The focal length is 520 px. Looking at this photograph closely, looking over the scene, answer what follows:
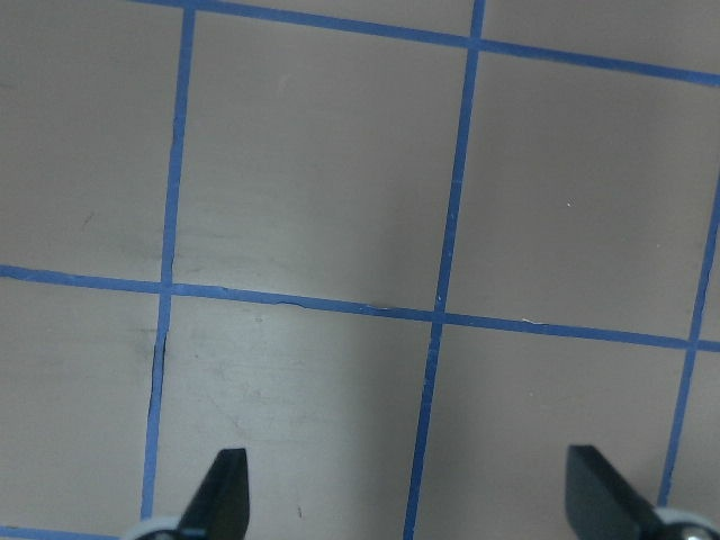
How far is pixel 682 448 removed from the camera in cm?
49.1

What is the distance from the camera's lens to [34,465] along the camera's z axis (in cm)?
46.1

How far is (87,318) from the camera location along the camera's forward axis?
0.45m

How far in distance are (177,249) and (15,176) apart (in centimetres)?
14.6

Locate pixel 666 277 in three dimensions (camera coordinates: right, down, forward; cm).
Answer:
(27.5, 0.8, 47.3)

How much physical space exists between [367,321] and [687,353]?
300 millimetres

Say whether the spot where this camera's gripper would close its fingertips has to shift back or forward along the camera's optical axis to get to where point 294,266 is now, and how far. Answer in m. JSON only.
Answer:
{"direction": "forward", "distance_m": 0.295}

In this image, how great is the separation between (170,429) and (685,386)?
47.5 centimetres

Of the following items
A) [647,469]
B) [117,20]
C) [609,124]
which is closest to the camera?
[117,20]

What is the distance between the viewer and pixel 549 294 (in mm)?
469

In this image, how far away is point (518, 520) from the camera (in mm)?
490

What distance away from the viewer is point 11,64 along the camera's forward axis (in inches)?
16.80

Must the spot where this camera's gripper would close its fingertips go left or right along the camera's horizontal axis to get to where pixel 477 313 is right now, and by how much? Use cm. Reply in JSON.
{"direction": "right", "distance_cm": 8.9}

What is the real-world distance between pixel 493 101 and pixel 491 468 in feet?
1.09

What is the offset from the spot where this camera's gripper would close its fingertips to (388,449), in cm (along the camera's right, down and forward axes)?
(1.0, 10.7, 31.6)

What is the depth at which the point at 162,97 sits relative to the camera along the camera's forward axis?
0.44 metres

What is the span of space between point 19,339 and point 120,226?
0.13m

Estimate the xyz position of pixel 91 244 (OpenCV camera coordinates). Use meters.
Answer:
(-0.234, -0.021, 0.445)

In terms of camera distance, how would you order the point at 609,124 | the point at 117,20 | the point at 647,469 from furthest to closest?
1. the point at 647,469
2. the point at 609,124
3. the point at 117,20

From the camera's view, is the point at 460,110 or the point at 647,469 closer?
the point at 460,110

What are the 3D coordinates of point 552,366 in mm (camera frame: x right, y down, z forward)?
(172, 89, 476)

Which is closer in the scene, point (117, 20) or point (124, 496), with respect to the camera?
point (117, 20)

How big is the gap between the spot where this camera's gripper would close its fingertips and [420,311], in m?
0.31

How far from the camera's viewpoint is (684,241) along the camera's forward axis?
0.47 m

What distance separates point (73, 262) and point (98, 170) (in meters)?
0.08

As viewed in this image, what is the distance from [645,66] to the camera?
0.45 meters

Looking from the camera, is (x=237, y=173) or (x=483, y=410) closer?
(x=237, y=173)
